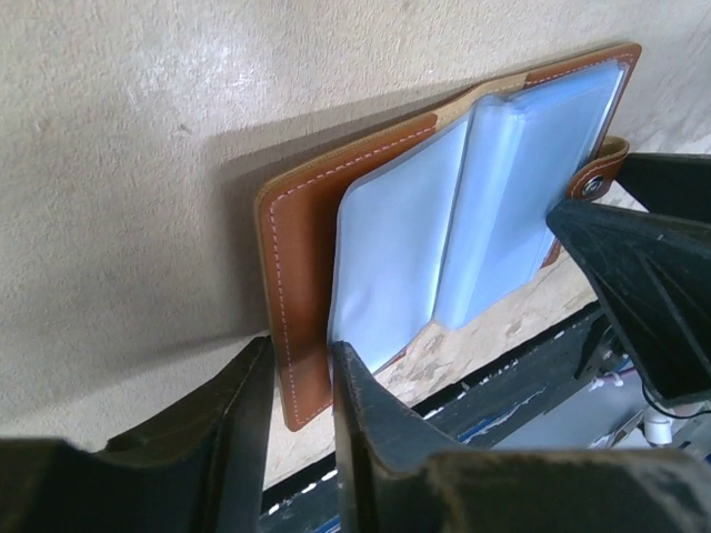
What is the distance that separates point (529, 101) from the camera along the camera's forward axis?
0.475 feet

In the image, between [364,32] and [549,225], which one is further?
[549,225]

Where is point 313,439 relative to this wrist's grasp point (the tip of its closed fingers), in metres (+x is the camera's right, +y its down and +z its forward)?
(-0.003, 0.055, 0.075)

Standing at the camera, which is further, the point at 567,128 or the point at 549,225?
the point at 549,225

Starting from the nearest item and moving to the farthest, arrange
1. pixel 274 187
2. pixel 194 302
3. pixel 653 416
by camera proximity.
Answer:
pixel 274 187, pixel 194 302, pixel 653 416

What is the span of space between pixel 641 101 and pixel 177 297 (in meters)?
0.207

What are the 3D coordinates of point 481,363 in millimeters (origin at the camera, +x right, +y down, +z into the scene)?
(75, 58, 288)

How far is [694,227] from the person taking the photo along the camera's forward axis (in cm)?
15.6

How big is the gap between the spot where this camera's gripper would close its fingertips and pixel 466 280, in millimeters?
69

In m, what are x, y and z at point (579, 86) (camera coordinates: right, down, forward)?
(0.072, -0.058, 0.158)

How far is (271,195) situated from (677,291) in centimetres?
14.2

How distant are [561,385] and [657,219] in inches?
10.69

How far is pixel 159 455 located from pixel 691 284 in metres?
0.170

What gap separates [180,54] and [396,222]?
0.237 ft

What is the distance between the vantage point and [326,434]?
0.746 feet

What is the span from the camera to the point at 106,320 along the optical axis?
0.117 m

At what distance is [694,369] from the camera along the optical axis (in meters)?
0.169

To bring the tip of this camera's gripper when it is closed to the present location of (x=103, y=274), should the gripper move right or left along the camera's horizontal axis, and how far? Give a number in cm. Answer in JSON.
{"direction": "left", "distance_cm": 4.3}

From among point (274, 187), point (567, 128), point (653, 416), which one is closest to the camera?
point (274, 187)

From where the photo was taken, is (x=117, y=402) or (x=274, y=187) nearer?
(x=274, y=187)

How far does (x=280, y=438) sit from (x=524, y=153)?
148 mm

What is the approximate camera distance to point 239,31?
96mm

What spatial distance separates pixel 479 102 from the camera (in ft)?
0.474

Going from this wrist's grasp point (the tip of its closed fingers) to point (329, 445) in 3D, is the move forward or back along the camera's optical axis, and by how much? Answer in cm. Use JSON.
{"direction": "forward", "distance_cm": 8.9}

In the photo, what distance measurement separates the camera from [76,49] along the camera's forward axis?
0.081 m

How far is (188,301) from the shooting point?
0.425 feet

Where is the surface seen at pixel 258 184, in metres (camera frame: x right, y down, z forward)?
(-0.025, -0.021, 0.121)
